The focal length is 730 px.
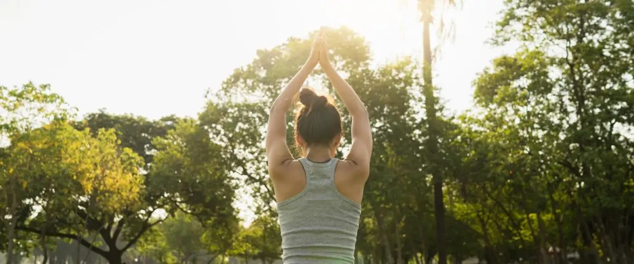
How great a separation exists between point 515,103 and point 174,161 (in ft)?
54.4

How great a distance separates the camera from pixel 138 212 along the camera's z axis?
138ft

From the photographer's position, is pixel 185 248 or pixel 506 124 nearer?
pixel 506 124

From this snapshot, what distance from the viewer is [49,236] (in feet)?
145

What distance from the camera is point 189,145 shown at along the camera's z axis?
33.4 meters

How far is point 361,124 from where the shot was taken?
9.89 feet

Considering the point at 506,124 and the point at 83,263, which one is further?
the point at 83,263

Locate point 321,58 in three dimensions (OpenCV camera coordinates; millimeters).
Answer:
(19, -315, 3115)

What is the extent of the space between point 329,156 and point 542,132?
91.5ft

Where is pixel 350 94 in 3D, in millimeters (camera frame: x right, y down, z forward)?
(141, -157, 3066)

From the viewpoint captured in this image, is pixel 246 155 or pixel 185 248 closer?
pixel 246 155

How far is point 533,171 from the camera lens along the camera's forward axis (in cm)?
3022

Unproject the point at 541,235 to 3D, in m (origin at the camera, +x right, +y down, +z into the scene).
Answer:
(10.99, 5.09, 35.72)

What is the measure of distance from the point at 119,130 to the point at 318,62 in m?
44.5

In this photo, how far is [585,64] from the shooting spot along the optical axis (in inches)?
1182

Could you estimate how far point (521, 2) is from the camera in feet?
99.0

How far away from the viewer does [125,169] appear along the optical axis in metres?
33.9

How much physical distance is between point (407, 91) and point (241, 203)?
10609 millimetres

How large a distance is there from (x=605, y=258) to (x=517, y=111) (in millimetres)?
7766

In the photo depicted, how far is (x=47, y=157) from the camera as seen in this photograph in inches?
1038

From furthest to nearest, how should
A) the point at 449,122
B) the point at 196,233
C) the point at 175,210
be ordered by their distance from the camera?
the point at 196,233 → the point at 175,210 → the point at 449,122

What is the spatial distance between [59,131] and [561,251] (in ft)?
84.1

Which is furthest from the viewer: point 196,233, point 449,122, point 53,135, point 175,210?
point 196,233
